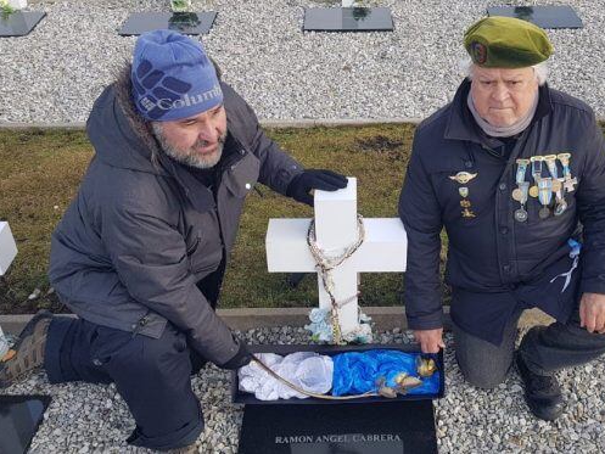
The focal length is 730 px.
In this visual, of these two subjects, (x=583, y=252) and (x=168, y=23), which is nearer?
(x=583, y=252)

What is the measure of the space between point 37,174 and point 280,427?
10.9ft

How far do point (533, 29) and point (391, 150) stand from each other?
3.00 meters

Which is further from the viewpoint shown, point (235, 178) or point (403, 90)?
point (403, 90)

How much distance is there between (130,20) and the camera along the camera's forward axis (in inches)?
338

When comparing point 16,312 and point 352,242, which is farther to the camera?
point 16,312

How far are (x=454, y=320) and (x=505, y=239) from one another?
0.62 meters

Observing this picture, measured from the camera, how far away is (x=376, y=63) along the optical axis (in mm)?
7334

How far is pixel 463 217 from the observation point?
3.27 meters

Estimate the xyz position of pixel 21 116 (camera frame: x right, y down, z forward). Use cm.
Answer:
(-253, -100, 684)

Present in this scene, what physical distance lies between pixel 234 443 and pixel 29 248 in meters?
2.27

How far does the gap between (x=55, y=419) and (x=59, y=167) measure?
105 inches

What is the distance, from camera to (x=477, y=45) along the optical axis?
282 cm

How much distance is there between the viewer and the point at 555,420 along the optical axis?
3455 mm

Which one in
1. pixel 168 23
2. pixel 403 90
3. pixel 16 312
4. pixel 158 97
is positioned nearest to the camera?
pixel 158 97

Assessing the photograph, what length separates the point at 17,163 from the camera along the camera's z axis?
6.00 meters

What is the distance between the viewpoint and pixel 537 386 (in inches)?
139

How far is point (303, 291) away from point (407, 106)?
8.91 feet

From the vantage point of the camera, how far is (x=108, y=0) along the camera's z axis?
9180 mm

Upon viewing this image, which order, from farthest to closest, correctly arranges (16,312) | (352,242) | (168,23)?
(168,23) > (16,312) > (352,242)

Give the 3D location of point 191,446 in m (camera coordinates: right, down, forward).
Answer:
(-0.51, 1.02, 3.45)

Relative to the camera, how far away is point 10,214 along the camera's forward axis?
537 cm

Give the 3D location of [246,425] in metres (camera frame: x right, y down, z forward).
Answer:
(-0.26, 0.94, 3.49)
